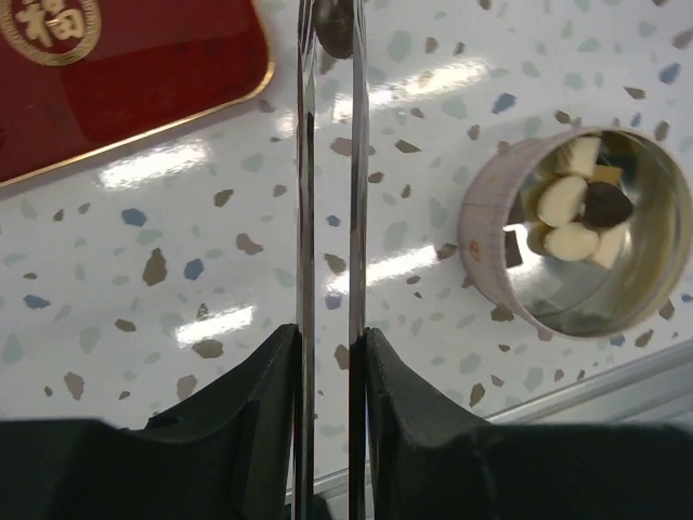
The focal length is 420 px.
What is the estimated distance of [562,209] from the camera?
0.294 m

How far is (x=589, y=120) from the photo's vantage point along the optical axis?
12.34 inches

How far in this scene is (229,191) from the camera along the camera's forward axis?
0.933ft

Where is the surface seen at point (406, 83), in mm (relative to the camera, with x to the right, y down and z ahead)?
(37, -124, 289)

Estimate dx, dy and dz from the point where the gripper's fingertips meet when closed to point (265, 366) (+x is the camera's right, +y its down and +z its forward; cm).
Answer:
(-1.3, 0.1, -4.6)

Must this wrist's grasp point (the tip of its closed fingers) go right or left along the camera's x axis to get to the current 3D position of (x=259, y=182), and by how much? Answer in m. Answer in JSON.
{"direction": "left", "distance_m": 0.056}

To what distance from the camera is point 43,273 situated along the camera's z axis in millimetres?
276

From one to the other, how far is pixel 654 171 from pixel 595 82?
8.2cm

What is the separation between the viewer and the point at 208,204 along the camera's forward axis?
0.284 m

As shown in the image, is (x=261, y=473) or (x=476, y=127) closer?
(x=261, y=473)

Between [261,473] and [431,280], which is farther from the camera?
[431,280]

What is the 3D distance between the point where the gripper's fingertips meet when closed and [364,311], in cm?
16.3

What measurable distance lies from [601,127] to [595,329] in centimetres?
13.5

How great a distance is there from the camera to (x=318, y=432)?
32.3 centimetres

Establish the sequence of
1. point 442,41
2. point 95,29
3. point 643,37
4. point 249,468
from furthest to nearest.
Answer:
point 643,37, point 442,41, point 95,29, point 249,468

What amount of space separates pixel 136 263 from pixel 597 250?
1.064 feet

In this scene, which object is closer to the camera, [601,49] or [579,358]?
[601,49]

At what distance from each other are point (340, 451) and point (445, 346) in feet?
0.380

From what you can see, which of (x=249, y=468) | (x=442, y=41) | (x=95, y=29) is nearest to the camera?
(x=249, y=468)

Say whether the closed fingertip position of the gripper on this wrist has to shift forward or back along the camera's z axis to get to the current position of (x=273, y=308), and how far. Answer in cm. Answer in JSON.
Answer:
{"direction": "forward", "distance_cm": 15.4}

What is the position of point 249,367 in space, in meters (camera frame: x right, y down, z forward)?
(-0.025, 0.025, 0.102)

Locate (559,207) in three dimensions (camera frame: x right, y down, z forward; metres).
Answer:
(0.144, -0.039, 0.294)

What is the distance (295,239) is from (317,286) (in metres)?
0.037

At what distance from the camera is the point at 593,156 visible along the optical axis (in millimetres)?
282

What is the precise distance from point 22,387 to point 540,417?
39.1cm

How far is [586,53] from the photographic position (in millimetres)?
304

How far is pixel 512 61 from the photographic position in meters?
0.297
